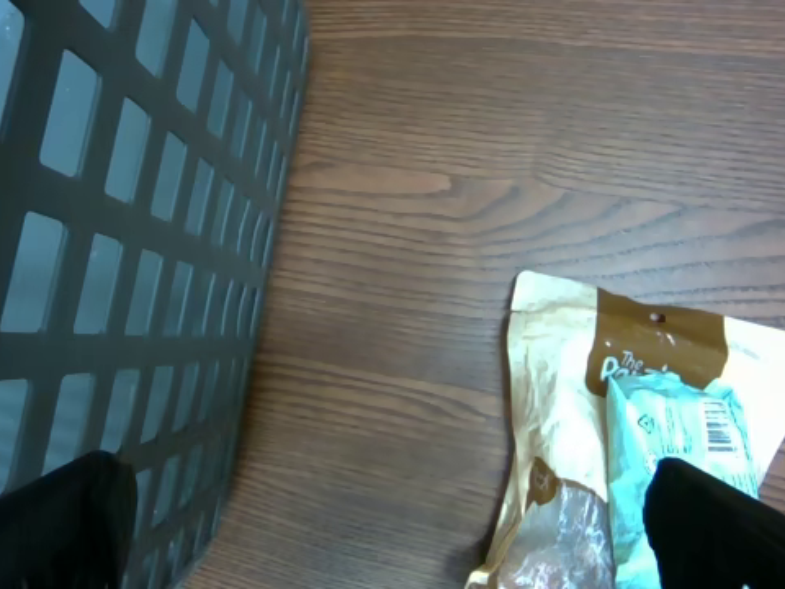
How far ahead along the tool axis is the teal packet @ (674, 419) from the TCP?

0.125 metres ahead.

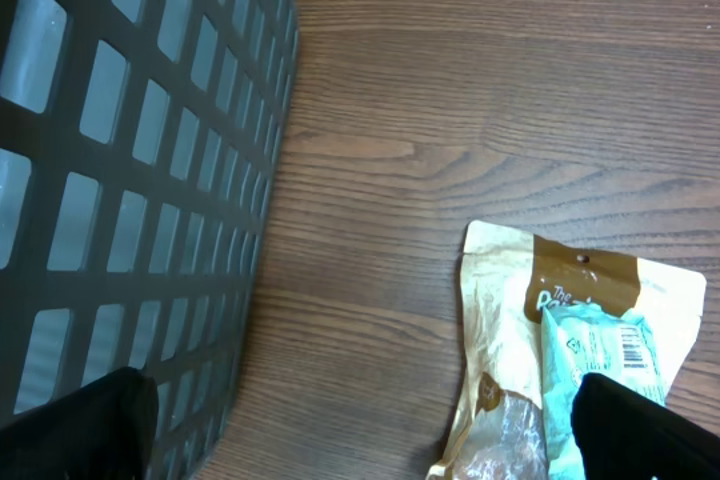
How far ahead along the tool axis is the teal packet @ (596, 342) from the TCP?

0.125 metres ahead.

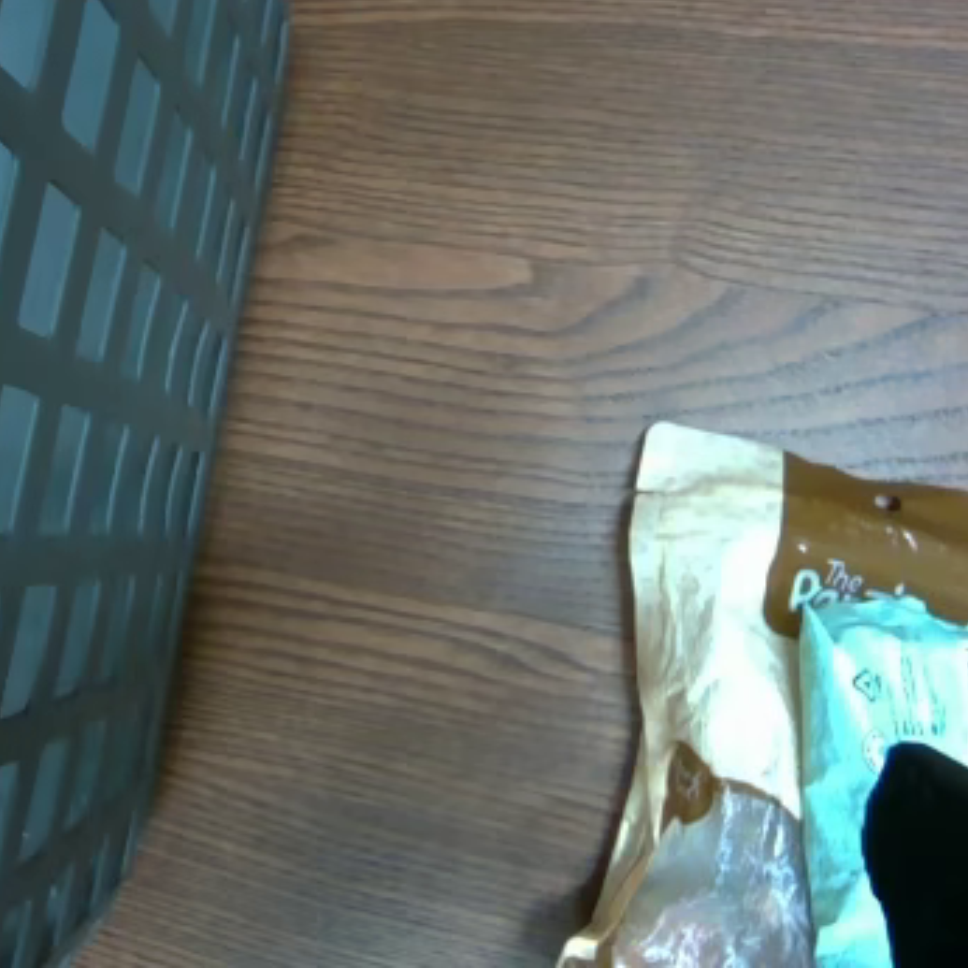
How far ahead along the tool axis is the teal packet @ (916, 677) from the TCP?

0.125 metres ahead.

